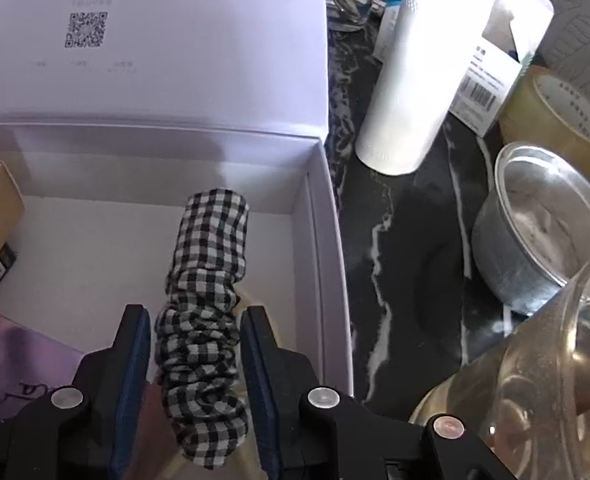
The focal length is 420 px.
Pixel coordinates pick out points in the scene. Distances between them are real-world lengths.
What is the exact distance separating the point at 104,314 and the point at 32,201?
0.079 m

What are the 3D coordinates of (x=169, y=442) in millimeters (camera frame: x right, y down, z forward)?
(-41, 74, 135)

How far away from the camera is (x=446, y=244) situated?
0.776 feet

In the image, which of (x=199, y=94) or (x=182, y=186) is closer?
(x=199, y=94)

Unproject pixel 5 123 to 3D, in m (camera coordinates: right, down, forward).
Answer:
(-0.129, -0.052, 0.151)

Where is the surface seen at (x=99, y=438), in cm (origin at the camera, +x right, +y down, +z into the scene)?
(-3.4, 3.8, 6.6)

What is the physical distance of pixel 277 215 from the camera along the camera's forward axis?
0.710ft

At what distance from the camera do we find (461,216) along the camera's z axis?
251 mm

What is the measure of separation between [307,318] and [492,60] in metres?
0.225

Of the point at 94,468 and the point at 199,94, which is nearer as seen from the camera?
the point at 94,468

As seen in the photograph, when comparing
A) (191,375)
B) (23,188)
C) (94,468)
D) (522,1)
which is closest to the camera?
(94,468)

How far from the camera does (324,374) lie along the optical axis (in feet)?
0.463

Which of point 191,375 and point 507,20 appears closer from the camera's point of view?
point 191,375

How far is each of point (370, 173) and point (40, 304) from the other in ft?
0.652

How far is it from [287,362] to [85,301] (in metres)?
0.120

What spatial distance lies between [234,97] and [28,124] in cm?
9.4

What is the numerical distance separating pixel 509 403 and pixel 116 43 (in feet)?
0.655

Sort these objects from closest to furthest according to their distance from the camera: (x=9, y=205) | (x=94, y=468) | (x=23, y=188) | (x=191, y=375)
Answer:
(x=94, y=468)
(x=191, y=375)
(x=9, y=205)
(x=23, y=188)

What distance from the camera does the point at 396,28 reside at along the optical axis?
19.1cm

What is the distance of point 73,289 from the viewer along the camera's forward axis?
0.173 meters

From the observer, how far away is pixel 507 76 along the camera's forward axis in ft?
0.835

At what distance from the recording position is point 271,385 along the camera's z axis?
0.084 metres

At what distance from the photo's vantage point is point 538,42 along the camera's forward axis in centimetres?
24.9
